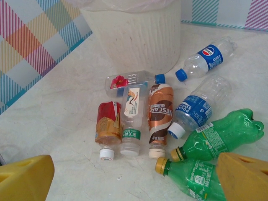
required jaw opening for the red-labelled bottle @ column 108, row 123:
5.8 cm
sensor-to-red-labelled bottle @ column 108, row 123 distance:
36.3 cm
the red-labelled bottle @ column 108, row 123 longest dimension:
13.0 cm
